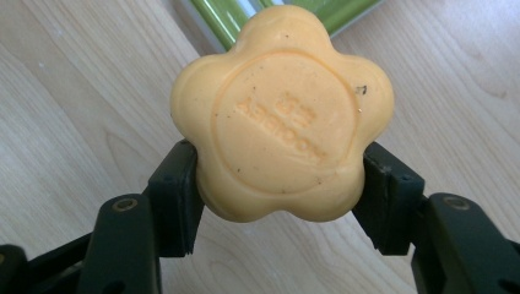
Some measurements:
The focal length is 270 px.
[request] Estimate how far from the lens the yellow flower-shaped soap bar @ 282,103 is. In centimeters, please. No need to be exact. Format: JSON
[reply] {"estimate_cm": 7}
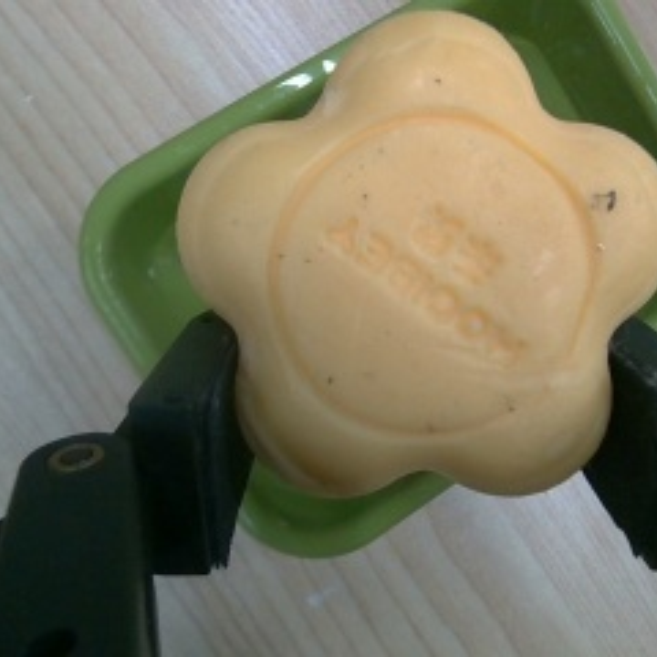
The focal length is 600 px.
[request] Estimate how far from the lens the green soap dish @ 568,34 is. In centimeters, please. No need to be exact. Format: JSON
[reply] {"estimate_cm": 12}
